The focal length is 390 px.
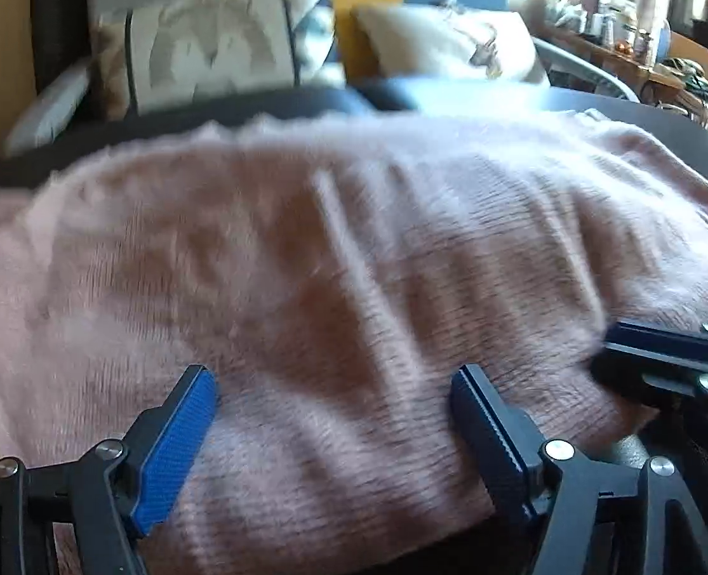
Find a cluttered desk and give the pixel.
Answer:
(654, 55)

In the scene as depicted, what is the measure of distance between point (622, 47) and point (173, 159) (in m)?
1.590

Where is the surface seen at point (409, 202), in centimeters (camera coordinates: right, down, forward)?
(2.1, -3.3, 14.6)

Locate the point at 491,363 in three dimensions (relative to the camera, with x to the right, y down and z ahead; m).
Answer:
(0.043, 0.024, 0.113)

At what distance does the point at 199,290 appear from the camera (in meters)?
0.132

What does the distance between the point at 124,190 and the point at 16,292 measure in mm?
75

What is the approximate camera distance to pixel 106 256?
14.0 cm

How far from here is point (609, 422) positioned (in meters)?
0.099

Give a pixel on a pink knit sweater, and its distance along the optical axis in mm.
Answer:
(336,258), 131 mm

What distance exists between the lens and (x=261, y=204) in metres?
0.150

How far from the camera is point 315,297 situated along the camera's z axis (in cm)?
12.5

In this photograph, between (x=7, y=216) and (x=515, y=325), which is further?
(x=7, y=216)

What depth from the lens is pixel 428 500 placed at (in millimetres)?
88

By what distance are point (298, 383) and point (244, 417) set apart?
0.062 feet

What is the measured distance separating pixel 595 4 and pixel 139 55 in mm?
1795

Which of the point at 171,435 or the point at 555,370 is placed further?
the point at 555,370

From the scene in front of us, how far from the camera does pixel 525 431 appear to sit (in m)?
0.080

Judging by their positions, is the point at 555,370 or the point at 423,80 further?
the point at 423,80

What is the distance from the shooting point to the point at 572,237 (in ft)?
0.460
